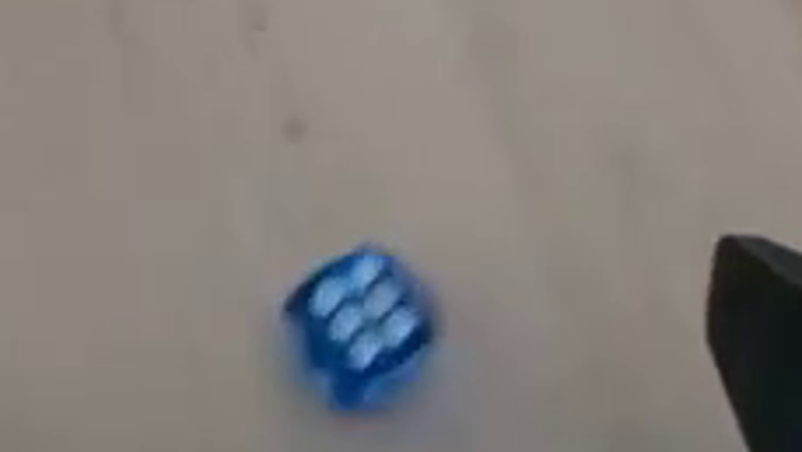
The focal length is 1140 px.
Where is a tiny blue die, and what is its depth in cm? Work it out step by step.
Location: (358, 310)
Endpoints: (321, 266), (404, 383)
Size in pixels = sqrt((404 - 321)^2 + (383 - 266)^2) = 143 px
True size: about 1.7 cm
Depth = focal length * true size / size in pixels = 1140 * 1.7 / 143 = 13.6 cm
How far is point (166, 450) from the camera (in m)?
0.135
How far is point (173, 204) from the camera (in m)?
0.149
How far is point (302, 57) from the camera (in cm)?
15.9
